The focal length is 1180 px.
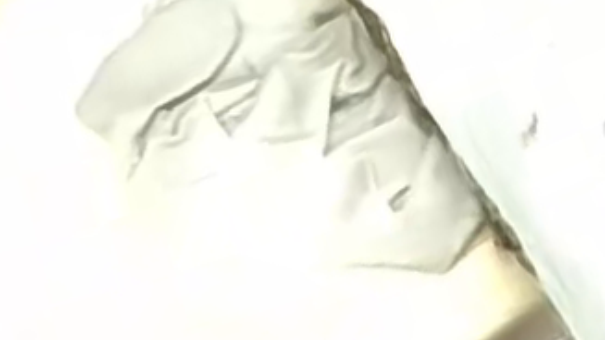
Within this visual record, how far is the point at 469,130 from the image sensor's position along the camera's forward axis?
1.128ft

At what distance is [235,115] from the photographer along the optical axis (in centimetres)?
37.0

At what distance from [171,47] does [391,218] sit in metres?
0.092

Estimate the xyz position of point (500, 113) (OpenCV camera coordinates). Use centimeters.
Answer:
(5.7, -1.6, 33.6)

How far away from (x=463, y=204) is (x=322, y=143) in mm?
48

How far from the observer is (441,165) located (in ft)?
1.160

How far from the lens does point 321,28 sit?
381mm

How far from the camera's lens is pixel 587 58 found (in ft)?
1.221

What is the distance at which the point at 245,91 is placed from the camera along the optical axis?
372 millimetres

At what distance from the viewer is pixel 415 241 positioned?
347 mm

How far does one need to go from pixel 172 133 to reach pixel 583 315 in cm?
13.6

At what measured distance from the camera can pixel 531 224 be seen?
12.83 inches

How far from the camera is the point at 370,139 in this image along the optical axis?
1.207ft

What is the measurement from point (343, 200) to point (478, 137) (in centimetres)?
4.8

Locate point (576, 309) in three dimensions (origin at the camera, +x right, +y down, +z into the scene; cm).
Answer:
(7.4, 3.8, 31.5)

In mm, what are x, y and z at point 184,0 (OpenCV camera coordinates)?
(-38, -55, 396)

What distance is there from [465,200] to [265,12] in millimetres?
101

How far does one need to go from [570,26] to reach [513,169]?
0.227 ft
